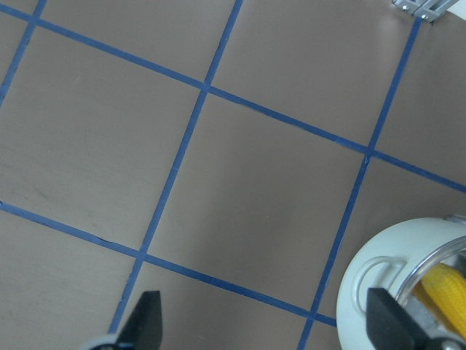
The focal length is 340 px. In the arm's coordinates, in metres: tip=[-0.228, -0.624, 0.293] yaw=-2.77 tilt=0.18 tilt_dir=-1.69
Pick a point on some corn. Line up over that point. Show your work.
Corn: at (444, 284)
Going straight down, the gripper lands at: (226, 230)
Gap right in the image ≈ 0.244 m
Gap up in the image ≈ -0.055 m
Image right, in the arm's axes = (cos(yaw), sin(yaw)) = (cos(-2.77), sin(-2.77)) = (-0.932, -0.363)
Image up, in the arm's axes = (-sin(yaw), cos(yaw)) = (0.363, -0.932)
Move = gap right * image right + gap up * image up = 0.244 * (-0.932, -0.363) + (-0.055) * (0.363, -0.932) = (-0.247, -0.037) m
New position = tip + move = (-0.228, -0.624) + (-0.247, -0.037) = (-0.475, -0.661) m
Length of the move = sqrt((-0.247)^2 + (-0.037)^2) = 0.250 m
Lined up already (within 0.02 m)? 0.250 >= 0.02, so no
